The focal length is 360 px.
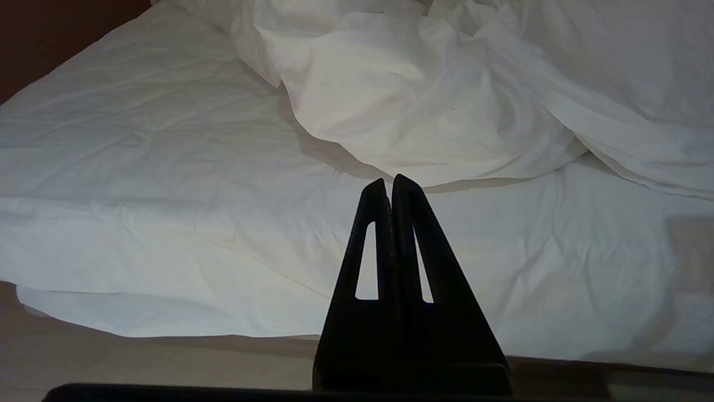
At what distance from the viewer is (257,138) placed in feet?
1.738

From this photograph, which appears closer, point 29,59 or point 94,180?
point 94,180

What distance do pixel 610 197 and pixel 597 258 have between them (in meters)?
0.079

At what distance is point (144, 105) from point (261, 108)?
0.202 metres

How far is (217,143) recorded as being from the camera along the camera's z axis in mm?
524

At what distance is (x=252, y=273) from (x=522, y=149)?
37.9 cm

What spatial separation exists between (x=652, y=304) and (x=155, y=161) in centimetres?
67.6

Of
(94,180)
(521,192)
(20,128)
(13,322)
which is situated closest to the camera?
(521,192)

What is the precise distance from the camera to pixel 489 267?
1.461 ft

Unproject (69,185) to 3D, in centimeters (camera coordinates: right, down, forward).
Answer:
(-40.4, -2.9, 50.0)

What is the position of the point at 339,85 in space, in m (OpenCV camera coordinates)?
(-0.020, -0.117, 0.353)

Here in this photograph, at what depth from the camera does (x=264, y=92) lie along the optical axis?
24.94 inches

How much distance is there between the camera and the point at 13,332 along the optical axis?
3.047 feet

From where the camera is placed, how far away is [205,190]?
0.474 metres

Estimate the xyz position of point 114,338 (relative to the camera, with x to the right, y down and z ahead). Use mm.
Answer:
(-620, 332, 907)

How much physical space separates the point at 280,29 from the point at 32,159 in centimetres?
44.5

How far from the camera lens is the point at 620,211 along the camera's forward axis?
435mm

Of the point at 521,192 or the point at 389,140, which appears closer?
the point at 389,140

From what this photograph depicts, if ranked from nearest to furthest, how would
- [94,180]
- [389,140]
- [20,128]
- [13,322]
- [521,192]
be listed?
1. [389,140]
2. [521,192]
3. [94,180]
4. [20,128]
5. [13,322]

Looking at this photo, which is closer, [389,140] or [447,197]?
[389,140]

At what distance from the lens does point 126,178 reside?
0.495 meters

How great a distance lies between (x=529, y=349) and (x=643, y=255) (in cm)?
20.4

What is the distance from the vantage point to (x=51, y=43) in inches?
57.18
